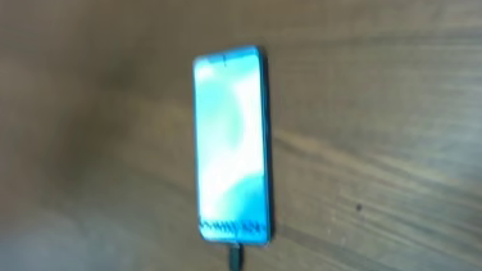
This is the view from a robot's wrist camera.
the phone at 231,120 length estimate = 16.3 cm
